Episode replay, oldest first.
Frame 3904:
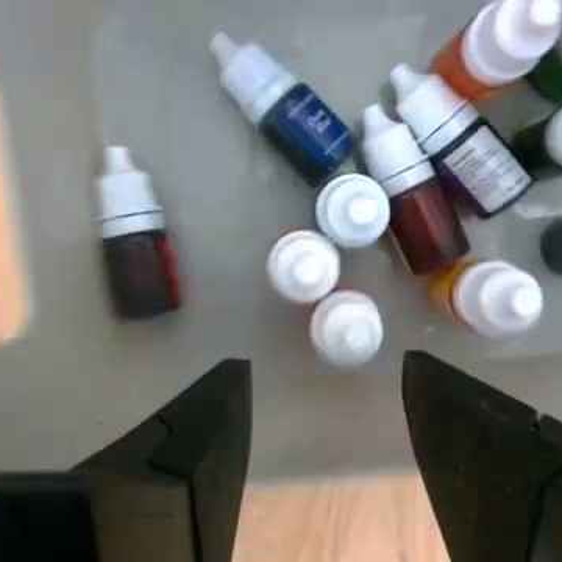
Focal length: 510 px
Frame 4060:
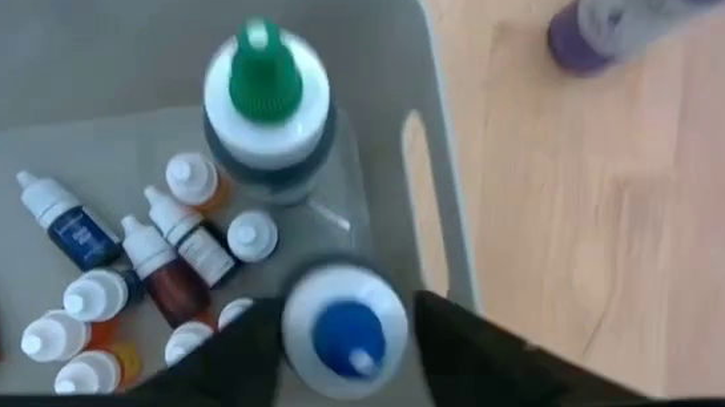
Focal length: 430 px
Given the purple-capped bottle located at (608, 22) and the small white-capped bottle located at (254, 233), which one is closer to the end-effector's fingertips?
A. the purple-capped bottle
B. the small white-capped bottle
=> B
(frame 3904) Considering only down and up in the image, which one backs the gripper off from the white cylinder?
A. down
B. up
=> A
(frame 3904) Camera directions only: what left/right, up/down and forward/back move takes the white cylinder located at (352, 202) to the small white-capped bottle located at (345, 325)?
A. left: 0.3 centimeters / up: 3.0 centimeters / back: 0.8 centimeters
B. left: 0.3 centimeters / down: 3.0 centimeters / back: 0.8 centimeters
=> B
